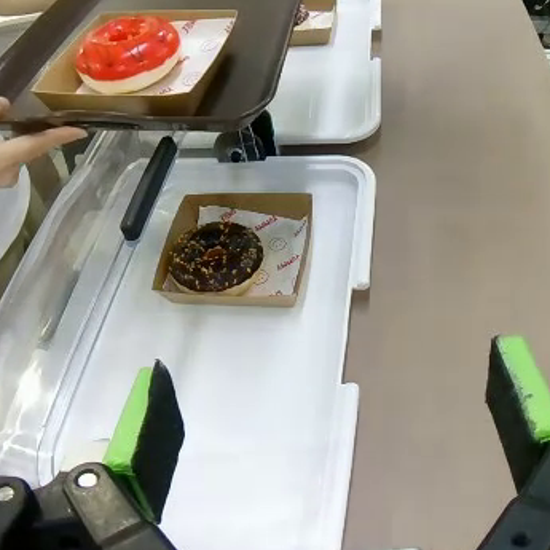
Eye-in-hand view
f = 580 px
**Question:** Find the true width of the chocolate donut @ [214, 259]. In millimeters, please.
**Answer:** 92

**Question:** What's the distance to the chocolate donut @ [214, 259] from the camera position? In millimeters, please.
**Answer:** 554

